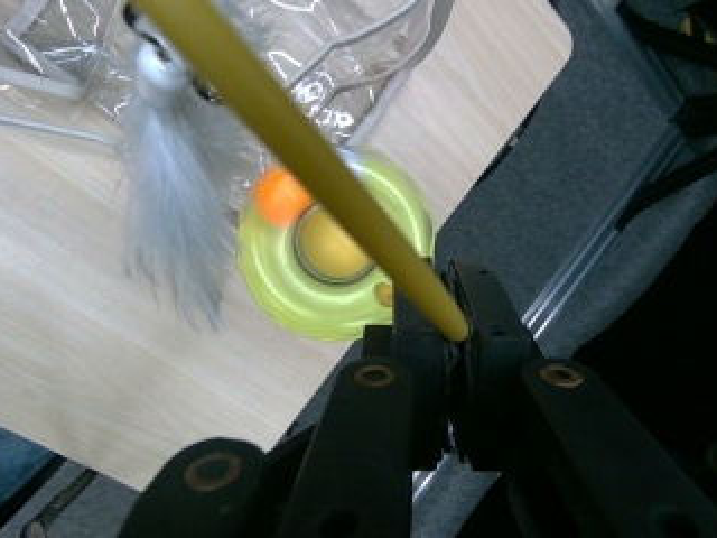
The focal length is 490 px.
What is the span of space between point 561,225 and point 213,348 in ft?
3.468

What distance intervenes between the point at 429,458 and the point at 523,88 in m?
0.475

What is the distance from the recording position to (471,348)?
3.17 inches

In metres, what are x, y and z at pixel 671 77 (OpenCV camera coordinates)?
(0.845, -0.519, 1.243)

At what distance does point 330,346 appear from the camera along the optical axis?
468 mm

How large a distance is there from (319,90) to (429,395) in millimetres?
392

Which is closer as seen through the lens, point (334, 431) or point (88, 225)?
point (334, 431)

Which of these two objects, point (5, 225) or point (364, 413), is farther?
point (5, 225)

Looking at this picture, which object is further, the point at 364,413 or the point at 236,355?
the point at 236,355

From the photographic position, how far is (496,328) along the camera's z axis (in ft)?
0.262

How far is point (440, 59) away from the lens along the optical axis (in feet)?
1.478

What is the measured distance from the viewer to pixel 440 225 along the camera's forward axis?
18.71 inches

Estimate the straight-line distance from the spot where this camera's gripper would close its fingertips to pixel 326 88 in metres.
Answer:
0.361

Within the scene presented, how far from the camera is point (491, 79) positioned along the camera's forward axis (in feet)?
1.532

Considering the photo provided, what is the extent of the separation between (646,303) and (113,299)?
1.310 m

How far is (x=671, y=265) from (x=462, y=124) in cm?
113.2

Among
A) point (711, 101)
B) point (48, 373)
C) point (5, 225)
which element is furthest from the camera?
point (711, 101)

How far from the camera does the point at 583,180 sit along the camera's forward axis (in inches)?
48.86

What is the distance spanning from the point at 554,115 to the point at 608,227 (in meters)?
0.341

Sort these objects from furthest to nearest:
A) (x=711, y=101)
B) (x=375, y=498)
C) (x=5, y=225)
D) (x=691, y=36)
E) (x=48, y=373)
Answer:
(x=711, y=101), (x=691, y=36), (x=48, y=373), (x=5, y=225), (x=375, y=498)

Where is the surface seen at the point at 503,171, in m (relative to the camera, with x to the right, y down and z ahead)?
(0.359, -0.242, 1.182)

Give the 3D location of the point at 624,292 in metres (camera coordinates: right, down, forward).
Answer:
(0.757, 0.067, 1.328)

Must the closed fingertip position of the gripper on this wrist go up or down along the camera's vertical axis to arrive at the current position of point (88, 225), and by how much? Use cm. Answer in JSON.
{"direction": "up", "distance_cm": 4.1}

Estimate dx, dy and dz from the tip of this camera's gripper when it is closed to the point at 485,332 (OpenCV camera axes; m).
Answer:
(0.003, 0.004, -0.034)

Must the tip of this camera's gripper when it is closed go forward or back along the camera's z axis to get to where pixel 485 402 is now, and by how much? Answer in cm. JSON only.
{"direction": "back", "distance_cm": 3.3}

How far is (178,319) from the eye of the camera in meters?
0.429

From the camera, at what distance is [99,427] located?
427mm
